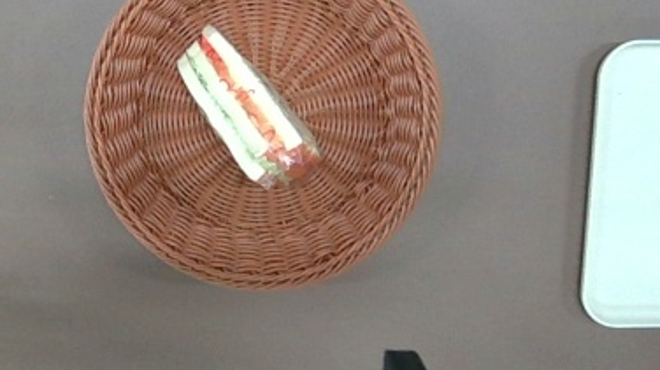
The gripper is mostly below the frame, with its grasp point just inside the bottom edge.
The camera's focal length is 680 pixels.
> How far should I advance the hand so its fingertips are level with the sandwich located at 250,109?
About 14.0 inches.
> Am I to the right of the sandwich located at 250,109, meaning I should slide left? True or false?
False.
